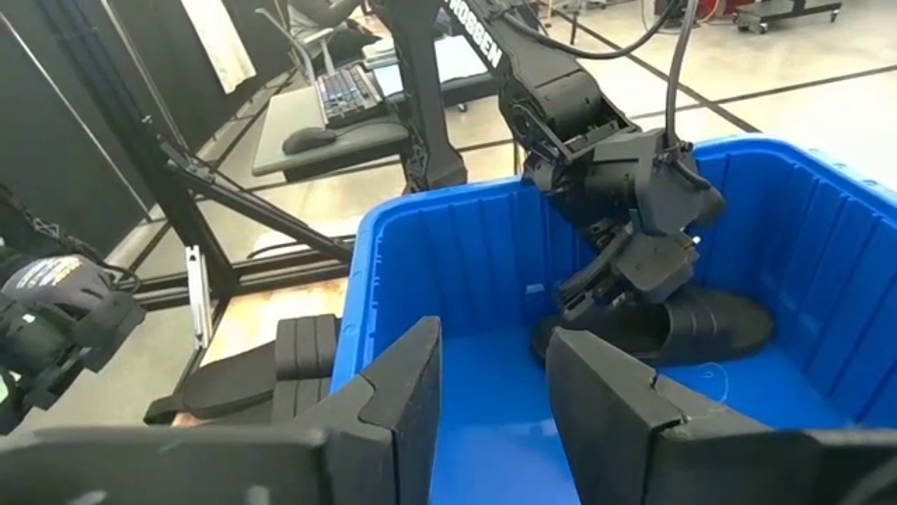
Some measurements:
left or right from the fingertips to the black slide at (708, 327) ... right
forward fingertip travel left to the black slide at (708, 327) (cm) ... 31.5
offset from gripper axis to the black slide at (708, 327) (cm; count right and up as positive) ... [25.6, -17.9]
